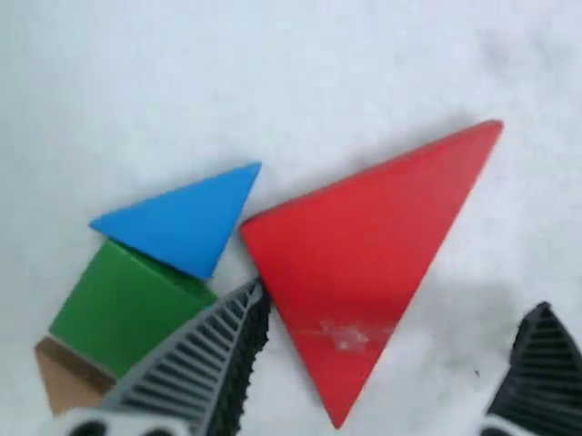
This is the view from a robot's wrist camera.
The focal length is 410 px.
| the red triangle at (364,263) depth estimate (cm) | 11.0 |
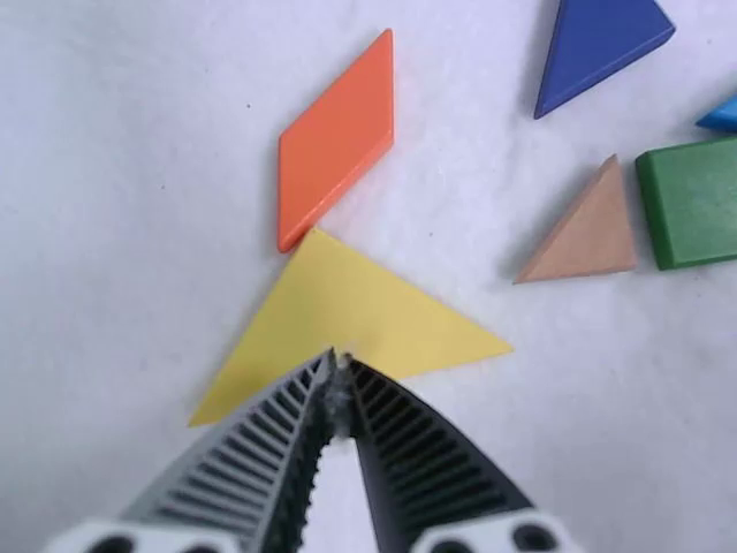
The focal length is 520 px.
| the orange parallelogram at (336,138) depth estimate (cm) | 15.1 |
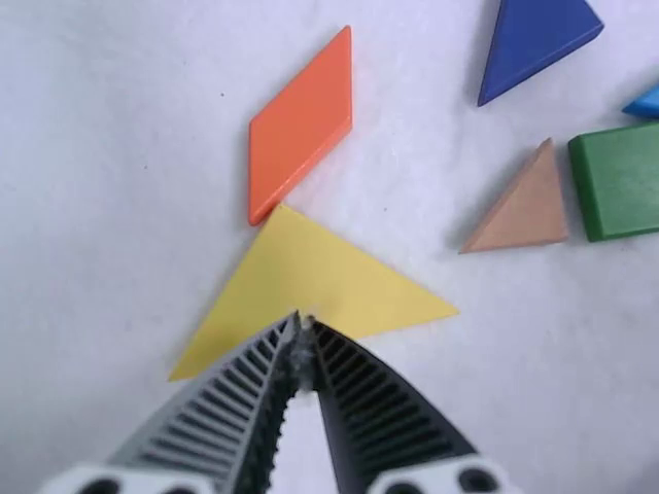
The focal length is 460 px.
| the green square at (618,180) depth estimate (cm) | 14.2 |
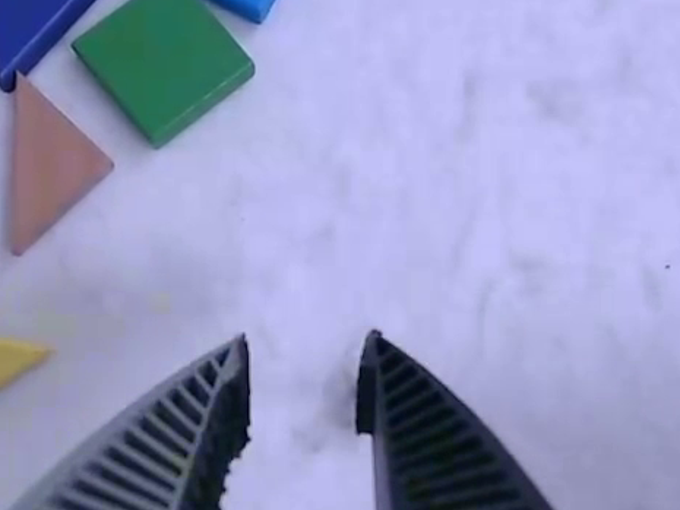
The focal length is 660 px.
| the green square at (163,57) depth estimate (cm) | 17.7 |
